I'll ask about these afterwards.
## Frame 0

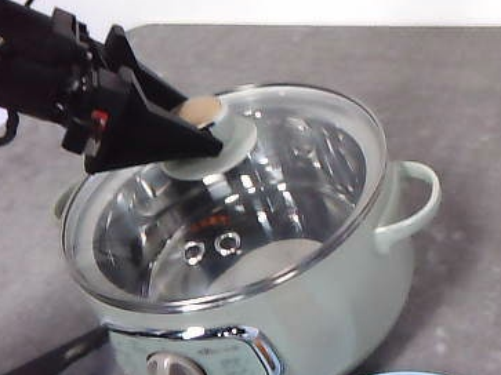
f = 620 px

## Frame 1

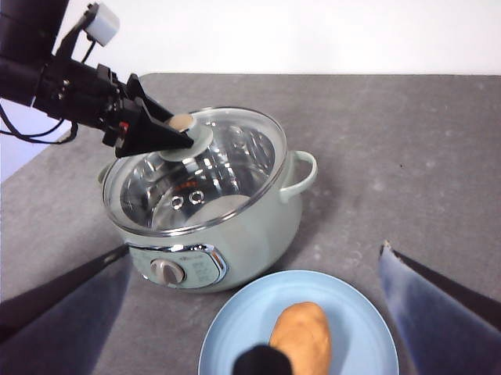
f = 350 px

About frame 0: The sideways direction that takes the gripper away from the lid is right.
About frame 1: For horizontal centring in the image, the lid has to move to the right.
